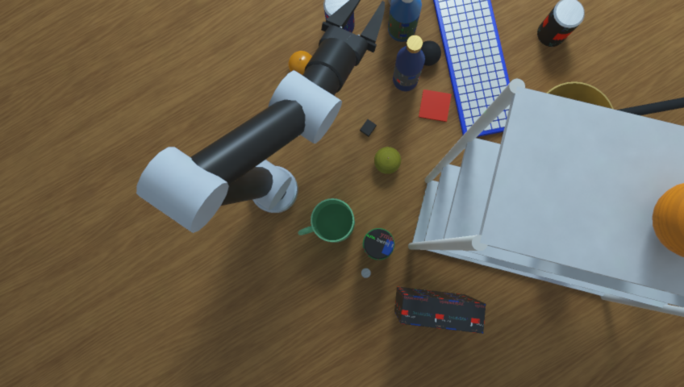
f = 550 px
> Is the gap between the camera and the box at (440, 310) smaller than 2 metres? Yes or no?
Yes.
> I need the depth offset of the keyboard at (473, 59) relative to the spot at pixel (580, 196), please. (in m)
0.76
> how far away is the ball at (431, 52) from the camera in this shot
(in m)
1.25
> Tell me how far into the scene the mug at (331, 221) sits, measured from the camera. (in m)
1.28
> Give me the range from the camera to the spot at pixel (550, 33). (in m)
1.24
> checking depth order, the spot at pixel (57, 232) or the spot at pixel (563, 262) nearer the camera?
spot at pixel (563, 262)
